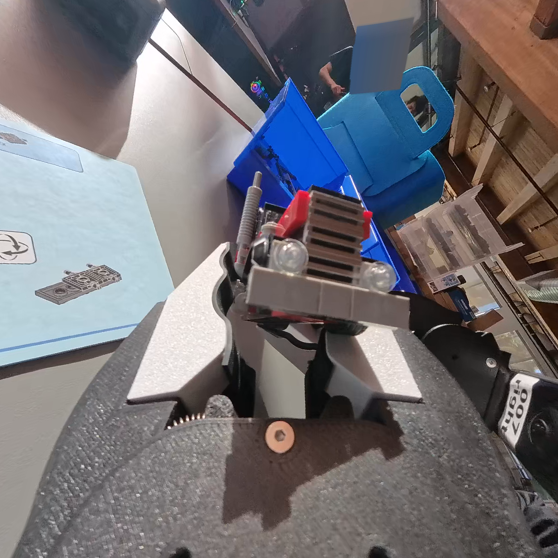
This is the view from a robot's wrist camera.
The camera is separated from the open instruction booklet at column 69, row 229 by 12 centimetres.
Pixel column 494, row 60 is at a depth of 291 centimetres.
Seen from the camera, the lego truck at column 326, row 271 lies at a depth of 6 centimetres.
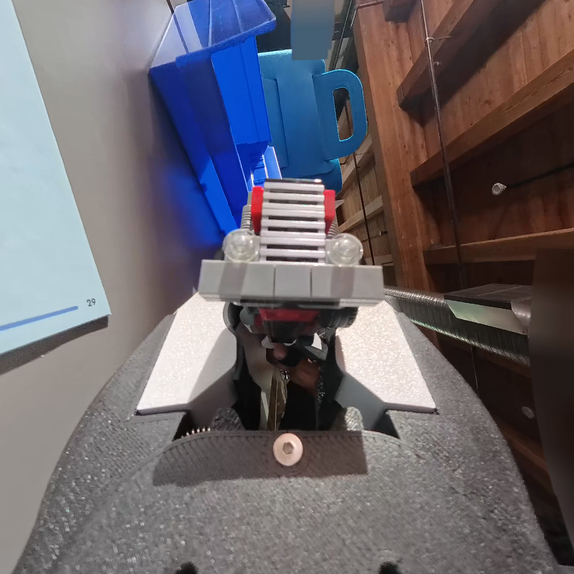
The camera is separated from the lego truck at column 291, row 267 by 7 centimetres.
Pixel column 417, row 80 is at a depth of 318 centimetres.
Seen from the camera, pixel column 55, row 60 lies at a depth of 9 centimetres.
